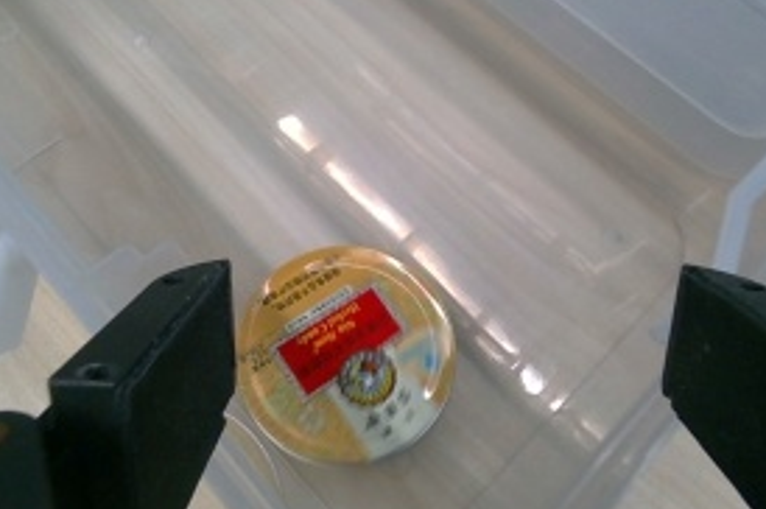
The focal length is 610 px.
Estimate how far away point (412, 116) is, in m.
0.262
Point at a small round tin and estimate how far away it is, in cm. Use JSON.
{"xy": [345, 328], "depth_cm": 19.9}
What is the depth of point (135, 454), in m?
0.065
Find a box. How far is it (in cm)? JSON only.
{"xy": [166, 93], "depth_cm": 26.2}
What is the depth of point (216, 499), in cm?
19.9
